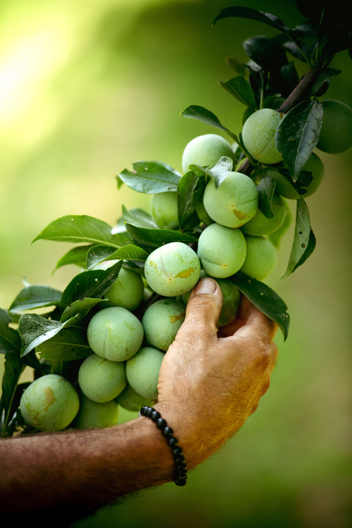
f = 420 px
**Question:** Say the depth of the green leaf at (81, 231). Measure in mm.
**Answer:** 344

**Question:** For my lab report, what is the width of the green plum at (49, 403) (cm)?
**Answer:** 4.0

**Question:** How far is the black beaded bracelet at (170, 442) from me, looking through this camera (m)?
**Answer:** 0.283

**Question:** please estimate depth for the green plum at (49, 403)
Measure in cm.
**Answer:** 29.9

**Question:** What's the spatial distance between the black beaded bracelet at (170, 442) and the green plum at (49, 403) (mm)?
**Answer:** 90

